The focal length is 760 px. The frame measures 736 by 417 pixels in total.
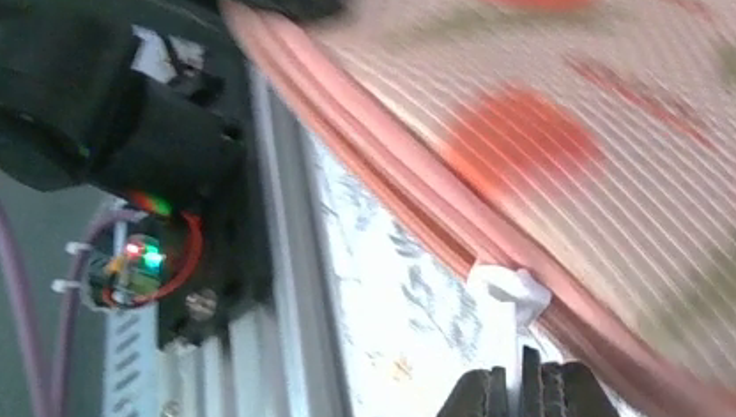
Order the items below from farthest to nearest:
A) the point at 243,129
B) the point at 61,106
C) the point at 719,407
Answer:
the point at 243,129, the point at 61,106, the point at 719,407

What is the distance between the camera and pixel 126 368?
43.0cm

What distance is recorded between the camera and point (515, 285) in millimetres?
98

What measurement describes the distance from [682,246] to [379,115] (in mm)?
48

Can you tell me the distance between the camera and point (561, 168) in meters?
0.110

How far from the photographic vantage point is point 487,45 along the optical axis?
0.126 metres

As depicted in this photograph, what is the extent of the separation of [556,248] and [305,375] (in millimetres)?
258

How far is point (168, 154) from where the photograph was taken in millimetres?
407

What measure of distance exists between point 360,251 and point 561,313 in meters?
0.260

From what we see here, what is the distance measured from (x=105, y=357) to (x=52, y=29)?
0.184 meters

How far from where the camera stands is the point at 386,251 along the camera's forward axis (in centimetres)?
34.7

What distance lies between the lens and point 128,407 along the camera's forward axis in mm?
416

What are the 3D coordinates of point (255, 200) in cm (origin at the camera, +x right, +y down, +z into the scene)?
(-5.6, -0.5, 41.2)

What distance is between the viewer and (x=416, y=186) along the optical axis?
0.359 feet

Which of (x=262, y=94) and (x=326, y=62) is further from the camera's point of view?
(x=262, y=94)

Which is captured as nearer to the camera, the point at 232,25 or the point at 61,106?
the point at 232,25

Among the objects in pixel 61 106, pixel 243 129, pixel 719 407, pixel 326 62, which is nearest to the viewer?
pixel 719 407

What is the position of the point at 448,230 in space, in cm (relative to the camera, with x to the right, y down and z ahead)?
(1.2, 0.3, 10.8)

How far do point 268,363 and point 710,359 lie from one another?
0.939ft

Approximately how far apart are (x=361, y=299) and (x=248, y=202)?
0.316ft

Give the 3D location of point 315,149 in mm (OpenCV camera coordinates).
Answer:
(-26, -32, 412)

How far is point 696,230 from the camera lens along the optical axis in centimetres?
10.8
